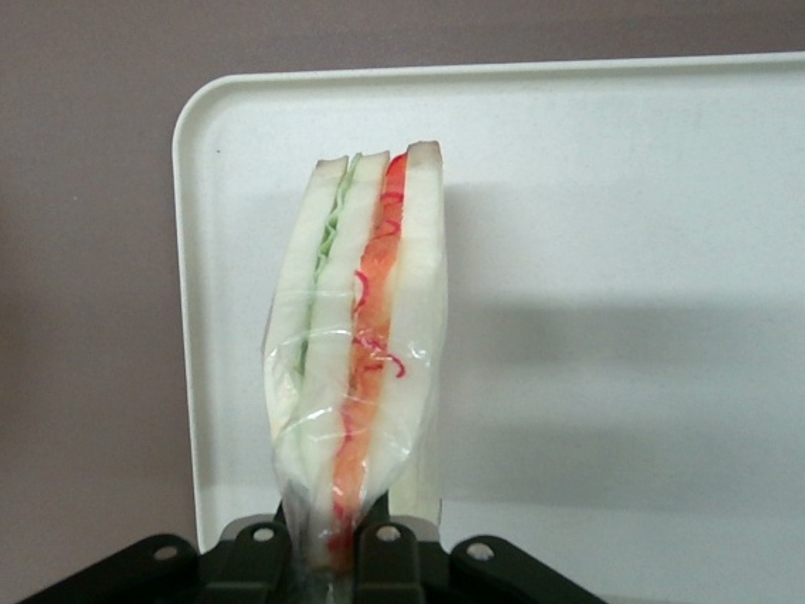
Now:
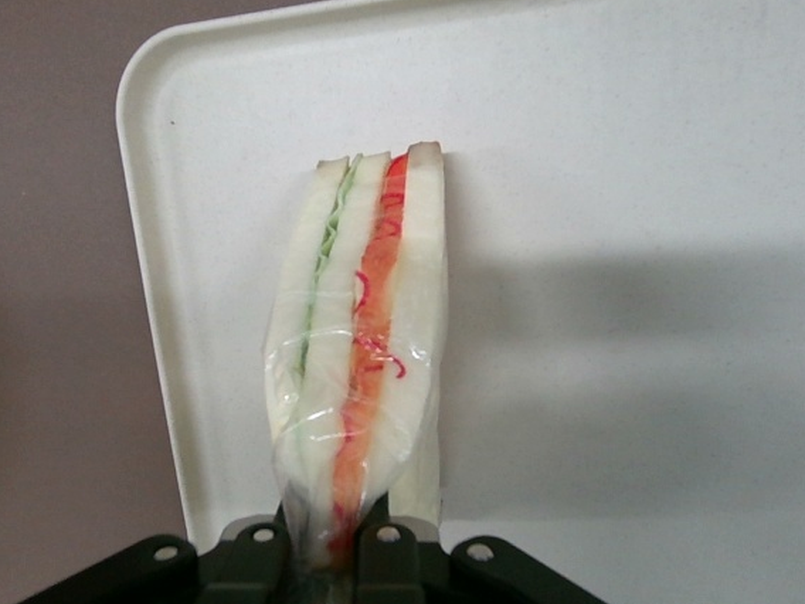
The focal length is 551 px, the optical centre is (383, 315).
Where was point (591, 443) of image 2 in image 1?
[549, 444]
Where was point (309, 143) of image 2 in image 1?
hidden
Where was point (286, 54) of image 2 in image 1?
[323, 106]
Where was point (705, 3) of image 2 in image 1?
[655, 104]
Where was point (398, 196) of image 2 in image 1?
moved
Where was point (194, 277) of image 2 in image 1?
[224, 283]
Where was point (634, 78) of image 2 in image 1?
[600, 154]
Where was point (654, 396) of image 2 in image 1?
[602, 408]
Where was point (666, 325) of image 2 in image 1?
[615, 351]
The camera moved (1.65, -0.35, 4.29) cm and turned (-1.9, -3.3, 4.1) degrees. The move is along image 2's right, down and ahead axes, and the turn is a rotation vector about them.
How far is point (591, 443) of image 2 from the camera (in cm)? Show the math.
Match in image 1: (549, 444)
Lens distortion: small
Without the rotation = (549, 444) rotated by (1.9, 3.3, -4.1) degrees = (591, 414)
Disparity in y = 414 - 443 = -29 px
Pixels from centre = 414 - 315 = 99 px
Depth = (focal length · move down - pixels from centre · move ahead) / disparity = (551 · (-0.35) - 99 · 4.29) / (-29) = (-192.85 - 424.71) / (-29) = -617.56 / (-29) = 21.3 cm
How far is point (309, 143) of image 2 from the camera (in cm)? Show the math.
Match in image 1: hidden, so can't triangulate
Depth by eye ≈ 21.5 cm
